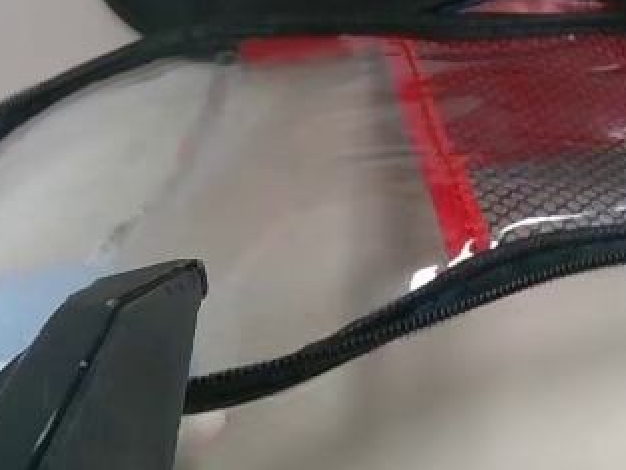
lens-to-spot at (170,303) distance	0.092 m
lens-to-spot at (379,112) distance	0.257 m
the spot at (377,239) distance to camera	0.229 m
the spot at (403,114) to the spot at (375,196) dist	0.033 m
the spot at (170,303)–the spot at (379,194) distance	0.153 m
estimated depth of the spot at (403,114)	0.253 m
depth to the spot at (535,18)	0.253 m
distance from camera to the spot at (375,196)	0.239 m
